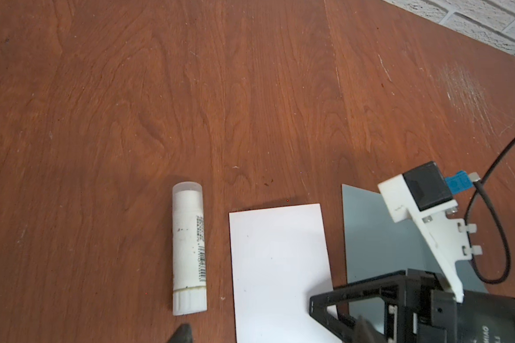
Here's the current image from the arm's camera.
Which side of the light blue-grey envelope located at (x=384, y=246), right or left from the camera's view, can a gripper come in from sideways with no risk of bumping the white glue stick located at (x=188, y=207)?
Answer:
Right.
If a robot mixed up left and right and fetched what it thought was the left one of the white glue stick located at (x=188, y=207) and the light blue-grey envelope located at (x=384, y=246) in this image, which would it bring, the white glue stick located at (x=188, y=207) or the light blue-grey envelope located at (x=384, y=246)?
Answer:
The light blue-grey envelope.
